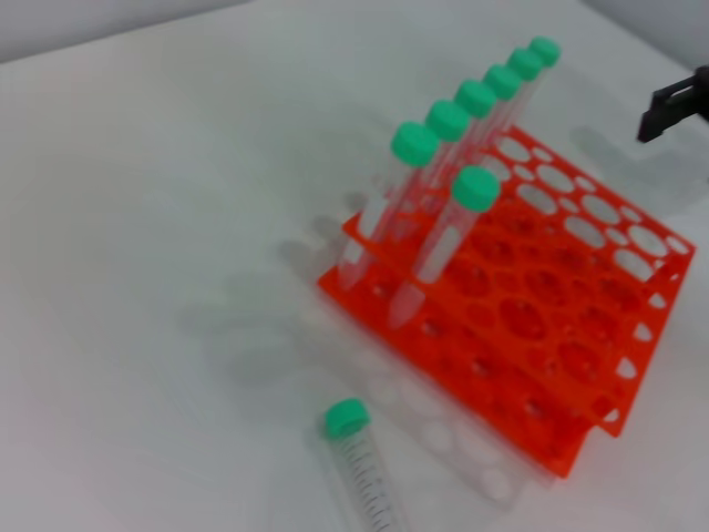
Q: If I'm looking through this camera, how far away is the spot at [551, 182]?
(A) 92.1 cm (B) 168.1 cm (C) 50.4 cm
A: C
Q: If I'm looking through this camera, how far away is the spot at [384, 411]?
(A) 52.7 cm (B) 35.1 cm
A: B
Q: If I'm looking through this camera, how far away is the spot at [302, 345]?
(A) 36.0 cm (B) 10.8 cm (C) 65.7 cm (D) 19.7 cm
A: A
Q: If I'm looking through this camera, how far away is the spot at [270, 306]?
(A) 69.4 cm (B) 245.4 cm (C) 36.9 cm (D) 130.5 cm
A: C
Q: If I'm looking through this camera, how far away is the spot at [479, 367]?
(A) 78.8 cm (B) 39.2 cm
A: B
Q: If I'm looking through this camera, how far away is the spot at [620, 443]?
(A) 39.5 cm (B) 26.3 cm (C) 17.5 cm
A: A
